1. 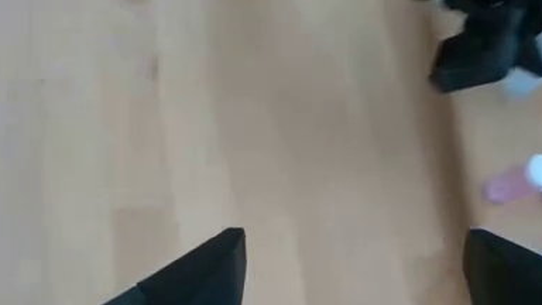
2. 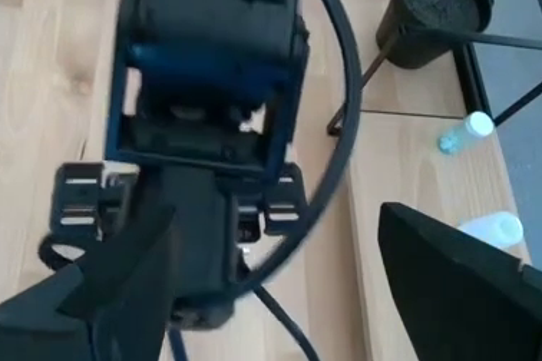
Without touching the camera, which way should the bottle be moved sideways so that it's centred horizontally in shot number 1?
Left.
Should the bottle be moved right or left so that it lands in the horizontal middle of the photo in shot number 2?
Left.
